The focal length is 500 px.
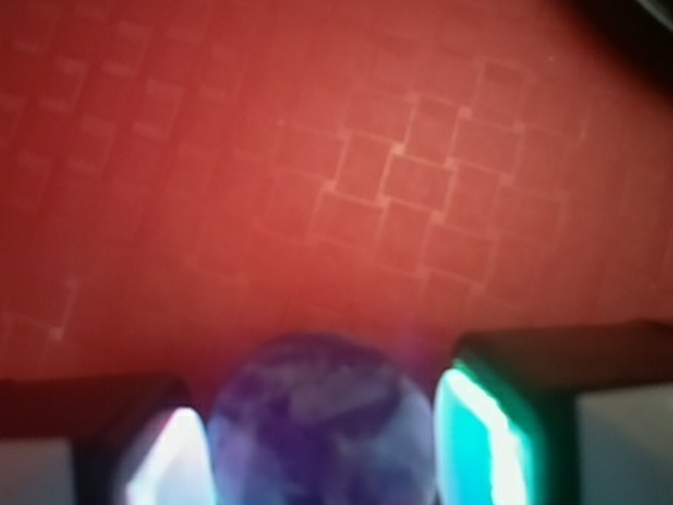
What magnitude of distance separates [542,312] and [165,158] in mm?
65

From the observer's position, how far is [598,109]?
80 millimetres

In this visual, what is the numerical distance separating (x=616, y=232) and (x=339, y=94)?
4.9cm

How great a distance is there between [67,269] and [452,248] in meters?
0.06

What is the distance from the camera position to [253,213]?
0.08 metres

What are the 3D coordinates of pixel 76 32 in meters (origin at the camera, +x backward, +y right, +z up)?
(-0.081, -0.045, 0.038)

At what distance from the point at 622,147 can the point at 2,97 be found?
0.10m

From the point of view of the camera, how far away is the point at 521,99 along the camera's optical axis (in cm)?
8.0

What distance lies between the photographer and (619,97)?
0.08 meters

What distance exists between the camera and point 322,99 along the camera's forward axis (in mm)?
80

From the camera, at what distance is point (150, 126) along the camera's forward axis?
3.16 inches

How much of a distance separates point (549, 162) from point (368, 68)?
0.108ft

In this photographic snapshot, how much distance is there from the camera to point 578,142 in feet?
0.26

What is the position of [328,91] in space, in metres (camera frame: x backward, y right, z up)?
(-0.080, -0.001, 0.026)

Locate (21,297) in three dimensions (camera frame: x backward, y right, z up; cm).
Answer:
(-7.8, -5.1, -0.7)

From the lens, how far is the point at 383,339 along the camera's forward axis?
7.8cm

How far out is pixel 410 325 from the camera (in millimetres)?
78

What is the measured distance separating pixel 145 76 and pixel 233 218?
2.9 cm
